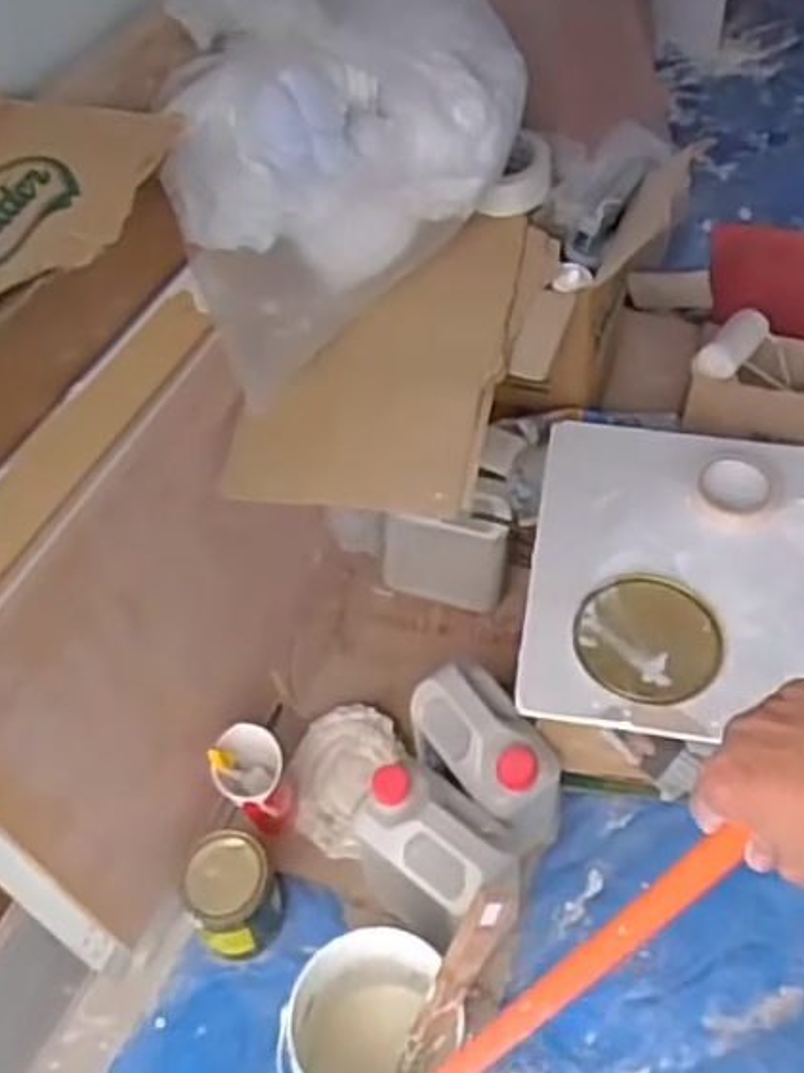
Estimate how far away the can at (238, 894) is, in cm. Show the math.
Endpoints: (231, 828), (231, 960)
Real span ~ 15.6 cm
Span in the image = 960 - 828 = 132 px
Focal length ~ 1100 px
Depth = focal length * real span / span in the image = 1100 * 15.6 / 132 = 130.0 cm
